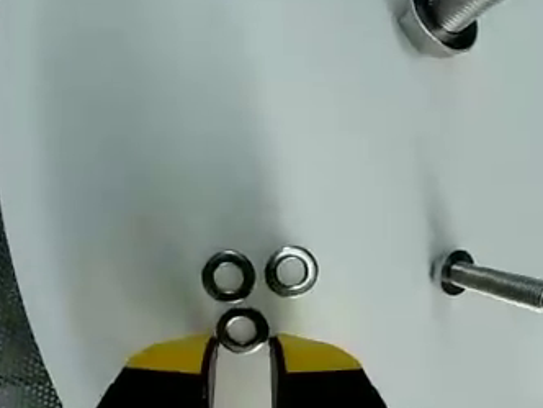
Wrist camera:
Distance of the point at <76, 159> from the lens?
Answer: In this image, the depth of the point at <76, 159> is roughly 11.7 centimeters.
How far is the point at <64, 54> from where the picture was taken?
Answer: The camera is separated from the point at <64, 54> by 11.6 centimeters.
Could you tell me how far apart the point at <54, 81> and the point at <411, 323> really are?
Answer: The point at <54, 81> and the point at <411, 323> are 18.2 centimeters apart.
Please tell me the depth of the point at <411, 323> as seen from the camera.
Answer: The camera is separated from the point at <411, 323> by 13.5 centimeters.
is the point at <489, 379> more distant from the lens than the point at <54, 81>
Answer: yes
